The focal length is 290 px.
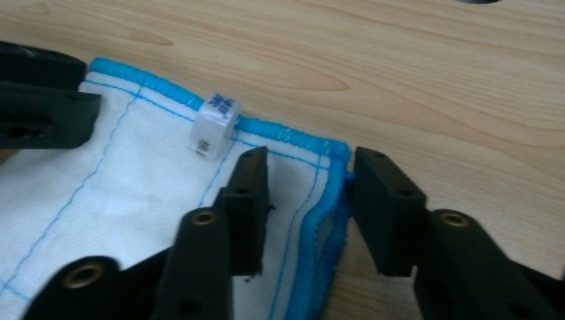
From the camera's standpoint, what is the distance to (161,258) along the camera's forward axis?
0.065m

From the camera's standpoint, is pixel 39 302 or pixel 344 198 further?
pixel 344 198

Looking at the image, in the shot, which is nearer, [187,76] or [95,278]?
[95,278]

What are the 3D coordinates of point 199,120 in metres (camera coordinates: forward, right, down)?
(0.093, -0.027, -0.013)

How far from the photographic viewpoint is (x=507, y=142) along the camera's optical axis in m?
0.118

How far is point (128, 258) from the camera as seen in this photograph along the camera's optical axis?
8.5 centimetres

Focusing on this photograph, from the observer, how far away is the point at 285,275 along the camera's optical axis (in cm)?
8.3

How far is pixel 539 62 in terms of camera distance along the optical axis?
0.445 ft

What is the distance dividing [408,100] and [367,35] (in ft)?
0.149

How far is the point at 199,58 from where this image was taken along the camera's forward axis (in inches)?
6.00

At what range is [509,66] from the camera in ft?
0.447

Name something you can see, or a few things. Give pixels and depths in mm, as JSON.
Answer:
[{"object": "cloth", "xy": [135, 175], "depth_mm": 96}]

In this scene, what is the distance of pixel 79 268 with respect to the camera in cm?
5.5

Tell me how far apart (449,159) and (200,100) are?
0.332ft

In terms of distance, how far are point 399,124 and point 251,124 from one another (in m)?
0.065

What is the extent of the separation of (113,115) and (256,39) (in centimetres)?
8.5

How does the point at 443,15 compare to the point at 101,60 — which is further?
the point at 443,15

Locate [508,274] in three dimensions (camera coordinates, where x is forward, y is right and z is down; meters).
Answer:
(0.051, 0.040, 0.020)
